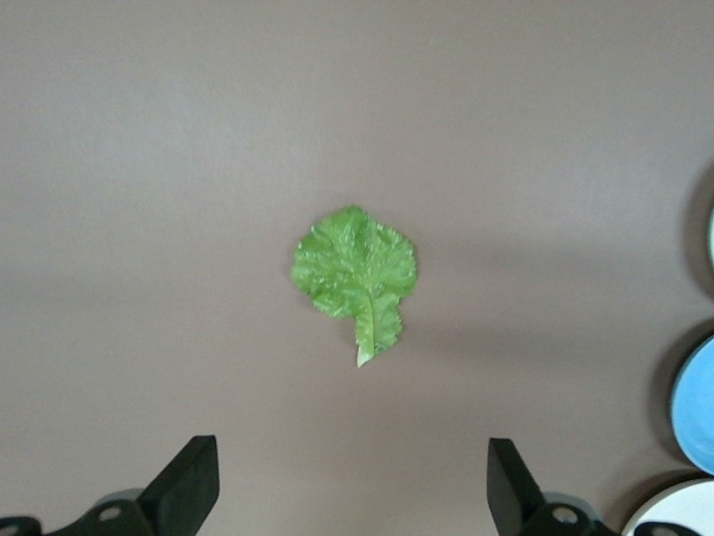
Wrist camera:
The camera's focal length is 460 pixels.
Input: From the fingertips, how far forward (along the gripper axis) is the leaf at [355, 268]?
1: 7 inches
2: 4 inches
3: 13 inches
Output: 3
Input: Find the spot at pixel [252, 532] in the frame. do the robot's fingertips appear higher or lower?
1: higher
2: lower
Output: 1
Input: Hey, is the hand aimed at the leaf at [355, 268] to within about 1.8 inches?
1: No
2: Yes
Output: 1
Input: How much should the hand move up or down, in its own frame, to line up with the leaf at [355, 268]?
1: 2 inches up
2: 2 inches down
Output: 1
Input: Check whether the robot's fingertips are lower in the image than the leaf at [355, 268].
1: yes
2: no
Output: 1
